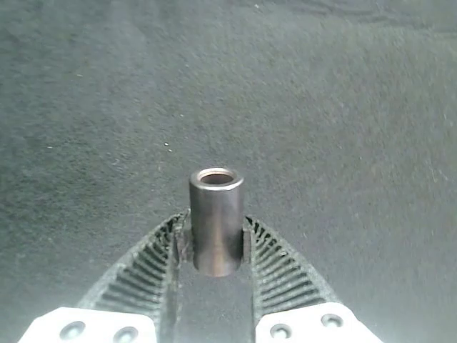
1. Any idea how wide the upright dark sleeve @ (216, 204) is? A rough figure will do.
about 2 cm
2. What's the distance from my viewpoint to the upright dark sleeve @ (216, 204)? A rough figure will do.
about 11 cm
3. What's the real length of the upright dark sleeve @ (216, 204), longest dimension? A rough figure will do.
about 4 cm
